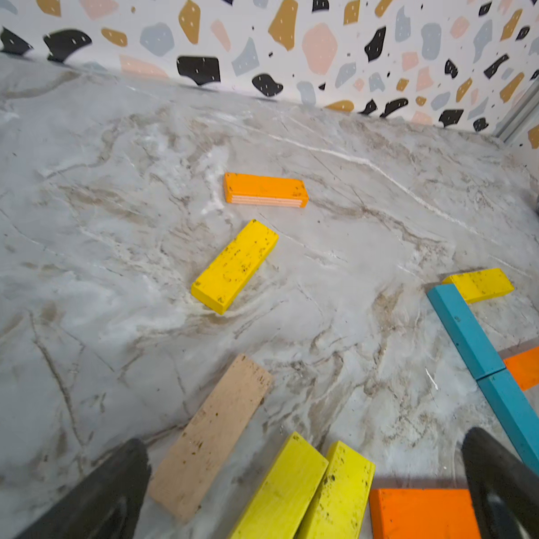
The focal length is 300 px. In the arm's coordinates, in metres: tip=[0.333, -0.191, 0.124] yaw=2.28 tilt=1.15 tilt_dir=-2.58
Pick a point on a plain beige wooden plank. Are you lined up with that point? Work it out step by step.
Plain beige wooden plank: at (187, 472)
Where the gripper would land if it went straight down: (235, 488)
Gap right in the picture ≈ -0.029 m
Gap up in the picture ≈ 0.004 m
Picture right, in the arm's axes = (cos(yaw), sin(yaw)) = (cos(2.28), sin(2.28)) = (-0.651, 0.759)
Picture up, in the arm's axes = (-sin(yaw), cos(yaw)) = (-0.759, -0.651)
Move = gap right · picture right + gap up · picture up = -0.029 · (-0.651, 0.759) + 0.004 · (-0.759, -0.651) = (0.016, -0.025) m
Goal = tip + move = (0.333, -0.191) + (0.016, -0.025) = (0.349, -0.216) m
Length of the move = √(0.016² + (-0.025)²) = 0.030 m
Lined up (within 0.02 m)? 0.030 ≥ 0.02, so no
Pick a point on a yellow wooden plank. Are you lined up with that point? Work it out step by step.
Yellow wooden plank: at (270, 519)
Where the gripper would land if it went straight down: (235, 488)
Gap right in the picture ≈ 0.019 m
Gap up in the picture ≈ -0.015 m
Picture right, in the arm's axes = (cos(yaw), sin(yaw)) = (cos(2.28), sin(2.28)) = (-0.651, 0.759)
Picture up, in the arm's axes = (-sin(yaw), cos(yaw)) = (-0.759, -0.651)
Move = gap right · picture right + gap up · picture up = 0.019 · (-0.651, 0.759) + (-0.015) · (-0.759, -0.651) = (-0.001, 0.024) m
Goal = tip + move = (0.333, -0.191) + (-0.001, 0.024) = (0.332, -0.167) m
Length of the move = √((-0.001)² + 0.024²) = 0.024 m
Lined up (within 0.02 m)? 0.024 ≥ 0.02, so no
